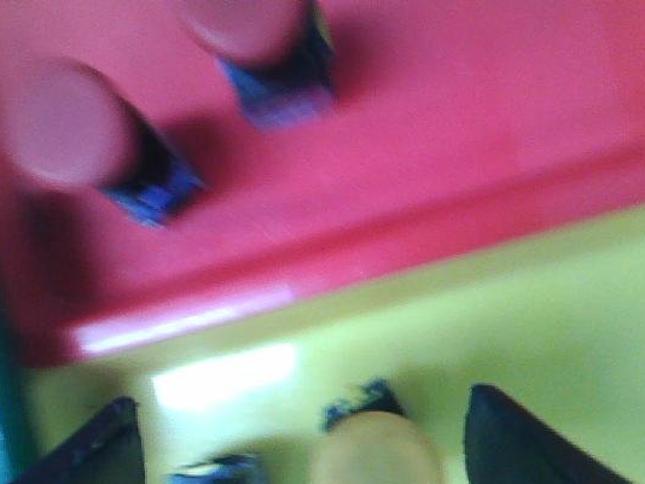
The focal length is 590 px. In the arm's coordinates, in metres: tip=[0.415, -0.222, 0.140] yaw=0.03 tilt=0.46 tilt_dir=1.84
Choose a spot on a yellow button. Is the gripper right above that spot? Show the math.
Yellow button: at (378, 471)
Where the gripper would land: (348, 379)
Offset right in the image ~ 0.011 m
Offset up in the image ~ -0.019 m
Image right, in the arm's axes = (cos(yaw), sin(yaw)) = (cos(0.03), sin(0.03)) = (1.000, 0.030)
Image up, in the arm's axes = (-sin(yaw), cos(yaw)) = (-0.030, 1.000)
Move = offset right * image right + offset up * image up = 0.011 * (1.000, 0.030) + (-0.019) * (-0.030, 1.000) = (0.012, -0.019) m
Target = tip + move = (0.415, -0.222) + (0.012, -0.019) = (0.427, -0.241) m
Length of the move = sqrt(0.012**2 + (-0.019)**2) = 0.022 m
Lined up (within 0.02 m)? 0.022 >= 0.02, so no
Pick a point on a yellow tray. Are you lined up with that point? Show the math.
Yellow tray: at (569, 319)
Where the gripper would land: (348, 379)
Offset right in the image ~ 0.087 m
Offset up in the image ~ 0.022 m
Image right, in the arm's axes = (cos(yaw), sin(yaw)) = (cos(0.03), sin(0.03)) = (1.000, 0.030)
Image up, in the arm's axes = (-sin(yaw), cos(yaw)) = (-0.030, 1.000)
Move = offset right * image right + offset up * image up = 0.087 * (1.000, 0.030) + 0.022 * (-0.030, 1.000) = (0.086, 0.025) m
Target = tip + move = (0.415, -0.222) + (0.086, 0.025) = (0.501, -0.197) m
Length of the move = sqrt(0.086**2 + 0.025**2) = 0.090 m
Lined up (within 0.02 m)? 0.090 >= 0.02, so no
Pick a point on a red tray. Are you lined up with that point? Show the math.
Red tray: at (490, 123)
Where the gripper would land: (348, 379)
Offset right in the image ~ 0.060 m
Offset up in the image ~ 0.101 m
Image right, in the arm's axes = (cos(yaw), sin(yaw)) = (cos(0.03), sin(0.03)) = (1.000, 0.030)
Image up, in the arm's axes = (-sin(yaw), cos(yaw)) = (-0.030, 1.000)
Move = offset right * image right + offset up * image up = 0.060 * (1.000, 0.030) + 0.101 * (-0.030, 1.000) = (0.057, 0.103) m
Target = tip + move = (0.415, -0.222) + (0.057, 0.103) = (0.472, -0.119) m
Length of the move = sqrt(0.057**2 + 0.103**2) = 0.118 m
Lined up (within 0.02 m)? 0.118 >= 0.02, so no
